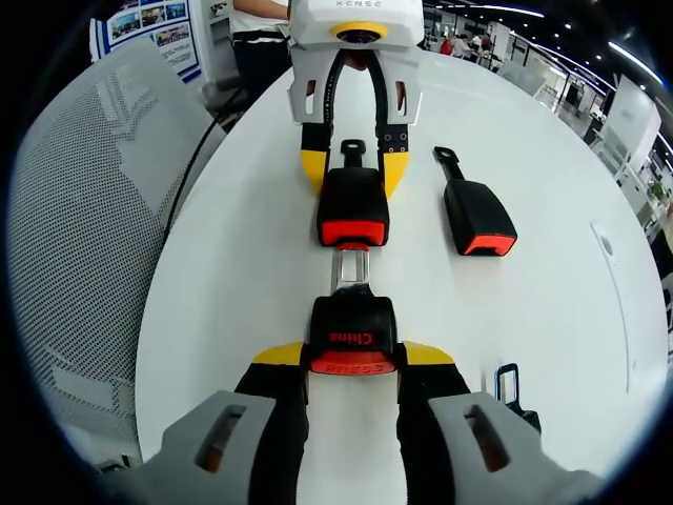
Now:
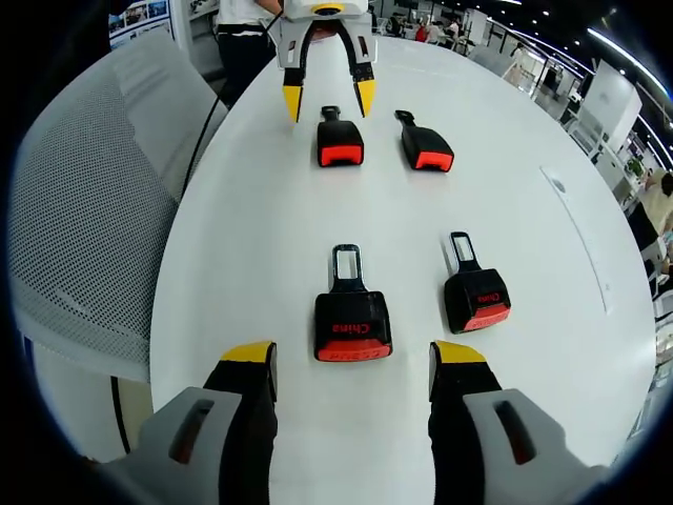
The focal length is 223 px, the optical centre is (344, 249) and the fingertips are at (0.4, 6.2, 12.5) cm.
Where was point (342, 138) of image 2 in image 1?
[360, 206]
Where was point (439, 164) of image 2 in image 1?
[494, 248]
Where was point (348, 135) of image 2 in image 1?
[369, 200]
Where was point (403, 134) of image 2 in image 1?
[447, 192]
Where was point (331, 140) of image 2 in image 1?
[346, 210]
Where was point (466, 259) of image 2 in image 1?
[508, 401]
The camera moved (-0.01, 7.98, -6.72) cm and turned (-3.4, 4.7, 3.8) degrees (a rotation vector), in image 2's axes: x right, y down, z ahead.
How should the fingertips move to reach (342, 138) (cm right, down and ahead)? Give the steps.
Same point in image 1: (360, 206)
Lens distortion: too large to triangulate
Estimated depth ≈ 22.1 cm
Right of the camera ≈ -0.3 cm
Down from the camera ≈ -12.1 cm
From the fingertips = (right, down, depth) - fingertips = (-0.3, -12.1, 22.1) - (0.4, 6.2, 12.5) = (-0.7, -18.3, 9.6) cm
Would closing now pinch that exact spot? no
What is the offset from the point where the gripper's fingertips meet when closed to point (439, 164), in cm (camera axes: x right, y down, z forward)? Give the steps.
Same point in image 1: (494, 248)
Lens distortion: too large to triangulate
Estimated depth ≈ 23.0 cm
Right of the camera ≈ 11.0 cm
Down from the camera ≈ -9.9 cm
From the fingertips = (right, down, depth) - fingertips = (11.0, -9.9, 23.0) - (0.4, 6.2, 12.5) = (10.6, -16.1, 10.5) cm
Would closing now pinch that exact spot? no
